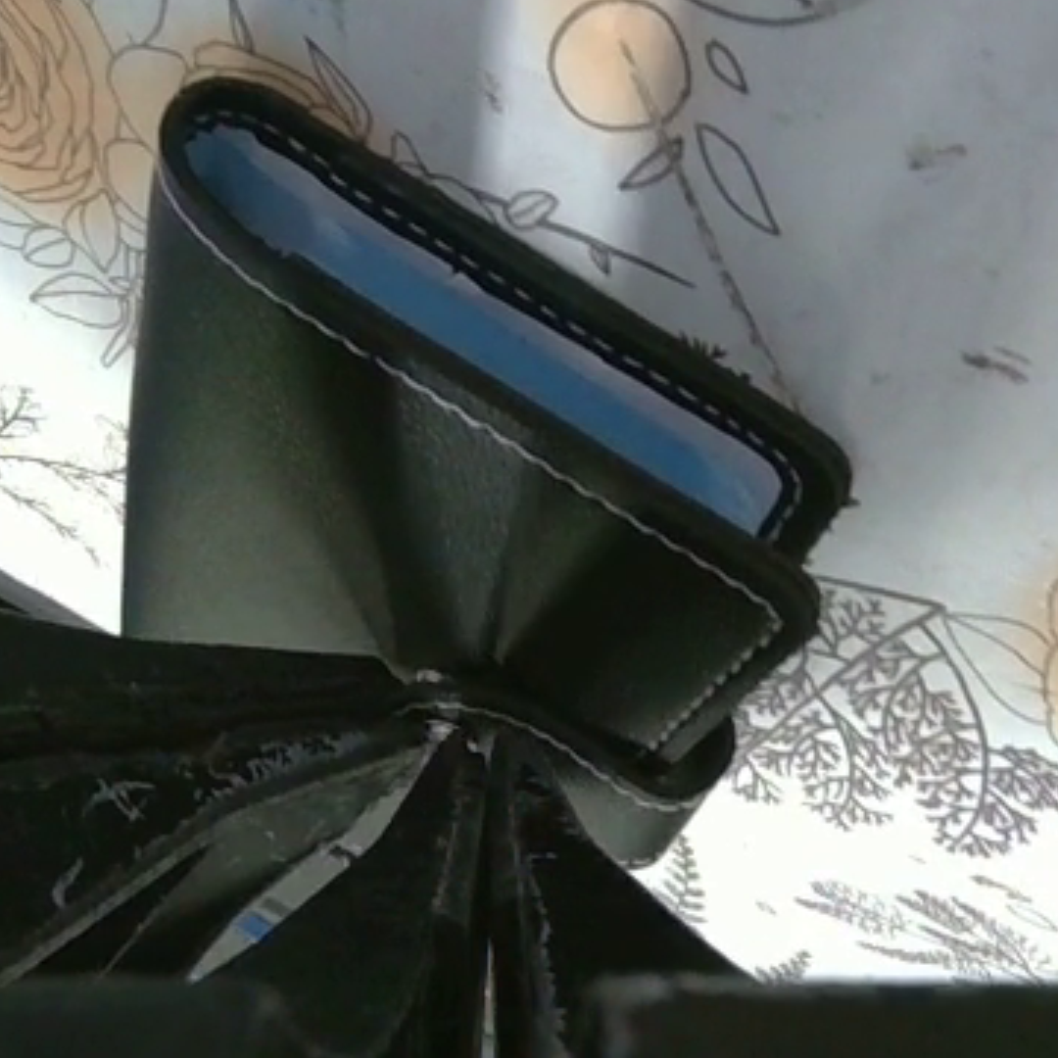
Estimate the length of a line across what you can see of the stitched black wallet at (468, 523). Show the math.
Real size ≈ 7.2 cm
Edges: (140, 326), (745, 689)
Size in pixels = √((745 - 140)² + (689 - 326)²) = 706 px
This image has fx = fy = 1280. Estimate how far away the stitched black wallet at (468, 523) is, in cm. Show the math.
Distance = focal length × real size / size in pixels = 1280 × 7.2 / 706 = 13.1 cm
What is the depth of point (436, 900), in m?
0.093
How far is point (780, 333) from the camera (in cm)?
11.2
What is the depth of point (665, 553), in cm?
11.4
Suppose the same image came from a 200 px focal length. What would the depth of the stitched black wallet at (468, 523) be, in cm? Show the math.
Distance = focal length × real size / size in pixels = 200 × 7.2 / 706 = 2.0 cm
